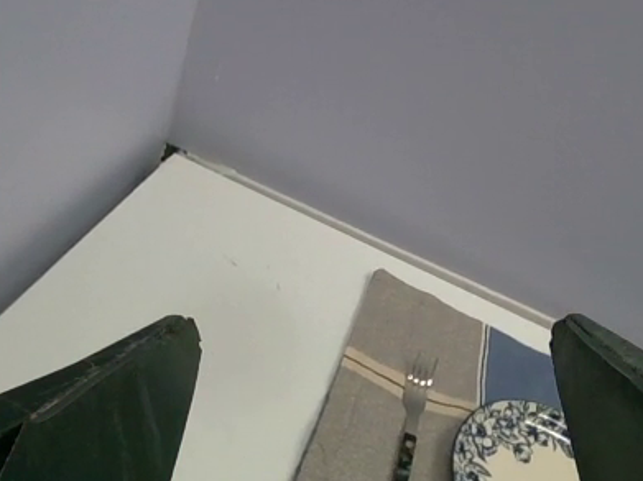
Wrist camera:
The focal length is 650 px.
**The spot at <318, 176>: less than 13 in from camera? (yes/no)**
No.

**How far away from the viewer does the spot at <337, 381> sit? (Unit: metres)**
0.585 m.

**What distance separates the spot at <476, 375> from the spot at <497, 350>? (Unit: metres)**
Best guess: 0.058 m.

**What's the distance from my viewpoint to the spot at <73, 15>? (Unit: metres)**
The camera is 0.500 m from the spot at <73, 15>.

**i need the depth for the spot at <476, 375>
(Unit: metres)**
0.652 m.

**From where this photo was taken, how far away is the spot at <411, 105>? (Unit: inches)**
The depth is 27.4 in.

